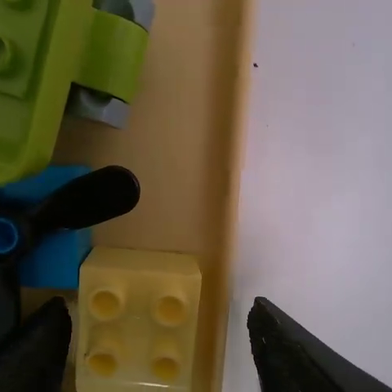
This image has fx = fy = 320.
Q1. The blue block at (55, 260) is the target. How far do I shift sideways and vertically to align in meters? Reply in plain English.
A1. You point straight at the blue block at (55, 260) after moving 0.03 meters left and 0.02 meters up.

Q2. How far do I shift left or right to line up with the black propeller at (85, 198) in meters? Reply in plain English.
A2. In the left-right direction, the black propeller at (85, 198) is displaced from the claw by 0.02 meters left.

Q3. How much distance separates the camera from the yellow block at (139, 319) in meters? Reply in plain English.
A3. The scene depth at the yellow block at (139, 319) is 0.08 meters.

